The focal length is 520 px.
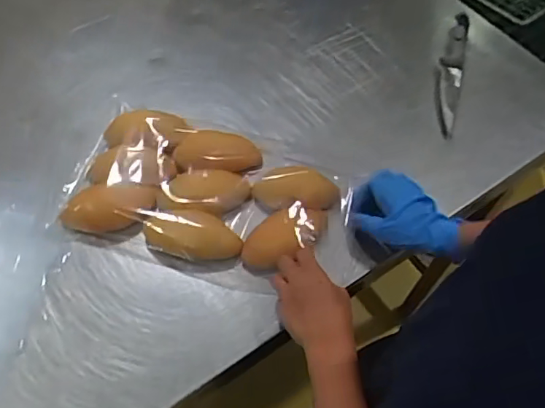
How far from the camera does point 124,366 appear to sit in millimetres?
577

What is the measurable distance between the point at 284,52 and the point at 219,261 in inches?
15.18

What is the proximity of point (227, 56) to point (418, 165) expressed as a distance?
0.34 m

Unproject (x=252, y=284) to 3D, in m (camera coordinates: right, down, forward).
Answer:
(-0.024, 0.096, 0.622)

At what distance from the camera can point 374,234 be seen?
0.63 m

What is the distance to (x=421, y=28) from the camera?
2.845 feet

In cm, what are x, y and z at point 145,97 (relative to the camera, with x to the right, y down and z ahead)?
(-18.7, -15.8, 76.8)

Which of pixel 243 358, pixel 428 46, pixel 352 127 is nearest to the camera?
pixel 243 358

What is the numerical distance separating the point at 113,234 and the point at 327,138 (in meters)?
0.32

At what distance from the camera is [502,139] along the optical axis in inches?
29.46

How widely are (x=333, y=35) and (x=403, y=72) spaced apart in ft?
0.44

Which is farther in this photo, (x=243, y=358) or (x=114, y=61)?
(x=114, y=61)

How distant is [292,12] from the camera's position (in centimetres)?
88.8

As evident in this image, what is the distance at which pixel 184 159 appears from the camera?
0.69 m

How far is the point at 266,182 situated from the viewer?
0.66 meters

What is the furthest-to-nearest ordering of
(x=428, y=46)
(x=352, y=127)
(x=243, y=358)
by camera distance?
1. (x=428, y=46)
2. (x=352, y=127)
3. (x=243, y=358)

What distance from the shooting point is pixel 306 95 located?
79.7cm

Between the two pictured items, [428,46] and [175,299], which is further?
[428,46]

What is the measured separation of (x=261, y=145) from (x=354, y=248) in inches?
8.12

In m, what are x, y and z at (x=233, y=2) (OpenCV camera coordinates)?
(-0.066, -0.346, 0.893)

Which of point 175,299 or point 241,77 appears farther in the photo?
point 241,77

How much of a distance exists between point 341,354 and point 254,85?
1.523ft

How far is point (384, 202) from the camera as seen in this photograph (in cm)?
62.6
